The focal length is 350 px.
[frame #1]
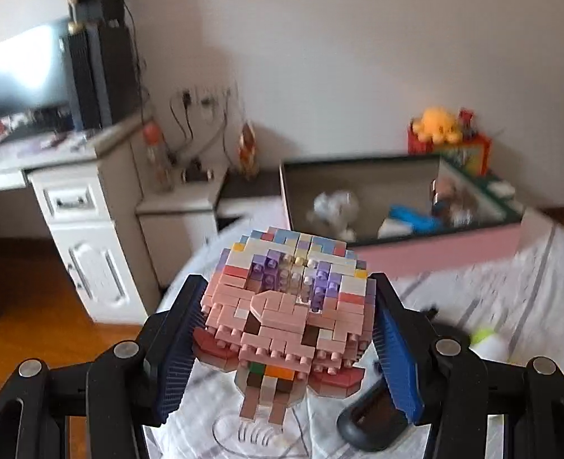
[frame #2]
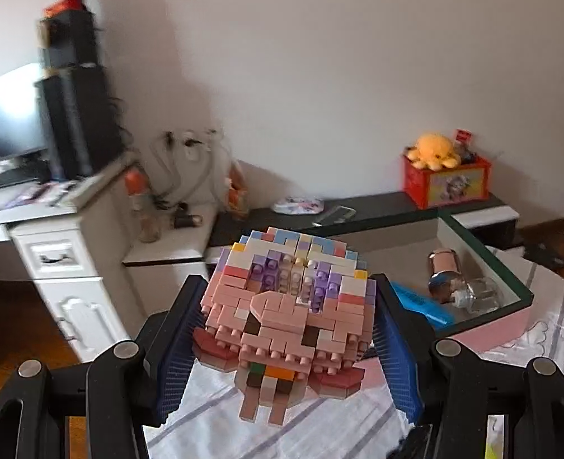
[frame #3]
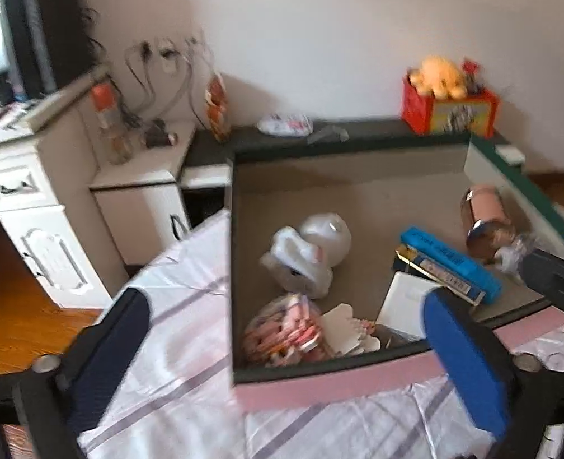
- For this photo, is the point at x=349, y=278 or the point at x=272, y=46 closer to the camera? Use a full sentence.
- Between the point at x=349, y=278 and the point at x=272, y=46, the one that comes first in depth is the point at x=349, y=278.
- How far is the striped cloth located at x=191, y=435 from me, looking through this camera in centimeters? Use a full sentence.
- The range from the camera to the striped cloth located at x=191, y=435 is 18.2cm.
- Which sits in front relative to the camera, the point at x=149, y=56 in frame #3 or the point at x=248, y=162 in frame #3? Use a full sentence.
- Comparing the point at x=149, y=56 in frame #3 with the point at x=248, y=162 in frame #3, the nearer to the camera is the point at x=248, y=162 in frame #3.
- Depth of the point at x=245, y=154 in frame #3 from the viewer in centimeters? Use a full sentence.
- The depth of the point at x=245, y=154 in frame #3 is 33.2cm.
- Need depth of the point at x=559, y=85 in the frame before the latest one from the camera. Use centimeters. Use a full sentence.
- The point at x=559, y=85 in the frame before the latest one is at a depth of 121.7cm.
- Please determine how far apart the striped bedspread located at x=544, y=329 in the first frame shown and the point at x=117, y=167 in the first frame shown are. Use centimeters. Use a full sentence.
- distance from the striped bedspread located at x=544, y=329 in the first frame shown to the point at x=117, y=167 in the first frame shown is roughly 115.0cm
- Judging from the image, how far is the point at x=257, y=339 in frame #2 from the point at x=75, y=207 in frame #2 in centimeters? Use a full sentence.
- Measured in 3D, the distance from the point at x=257, y=339 in frame #2 to the point at x=75, y=207 in frame #2 is 96.0cm.
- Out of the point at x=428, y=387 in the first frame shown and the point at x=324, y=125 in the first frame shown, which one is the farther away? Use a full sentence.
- From the camera's viewpoint, the farther of the point at x=428, y=387 in the first frame shown and the point at x=324, y=125 in the first frame shown is the point at x=324, y=125 in the first frame shown.
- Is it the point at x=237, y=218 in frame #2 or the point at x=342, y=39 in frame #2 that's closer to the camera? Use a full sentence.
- Of the point at x=237, y=218 in frame #2 and the point at x=342, y=39 in frame #2, the camera is closer to the point at x=342, y=39 in frame #2.
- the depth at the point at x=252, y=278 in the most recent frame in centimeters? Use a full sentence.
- Looking through the camera, the point at x=252, y=278 in the most recent frame is about 26.4cm away.
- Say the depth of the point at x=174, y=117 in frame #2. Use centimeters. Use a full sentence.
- The camera depth at the point at x=174, y=117 in frame #2 is 125.7cm.
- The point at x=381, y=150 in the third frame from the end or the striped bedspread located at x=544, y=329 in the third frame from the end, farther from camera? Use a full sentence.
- Measured from the camera, the farther of the point at x=381, y=150 in the third frame from the end and the striped bedspread located at x=544, y=329 in the third frame from the end is the point at x=381, y=150 in the third frame from the end.
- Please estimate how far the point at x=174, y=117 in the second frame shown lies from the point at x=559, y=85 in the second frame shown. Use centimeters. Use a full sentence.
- A string stretched from the point at x=174, y=117 in the second frame shown to the point at x=559, y=85 in the second frame shown would measure 187.4cm.
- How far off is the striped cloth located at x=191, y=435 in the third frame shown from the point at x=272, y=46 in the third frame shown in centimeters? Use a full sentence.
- In the real scene, the point at x=272, y=46 in the third frame shown and the striped cloth located at x=191, y=435 in the third frame shown are separated by 116.0cm, point to point.
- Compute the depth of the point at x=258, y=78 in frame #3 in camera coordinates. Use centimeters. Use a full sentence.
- The distance from the camera to the point at x=258, y=78 in frame #3 is 113.7cm.
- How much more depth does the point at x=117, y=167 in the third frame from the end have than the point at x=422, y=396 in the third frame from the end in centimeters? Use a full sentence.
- The distance from the camera to the point at x=117, y=167 in the third frame from the end minus the distance to the point at x=422, y=396 in the third frame from the end comes out to 96.4cm.
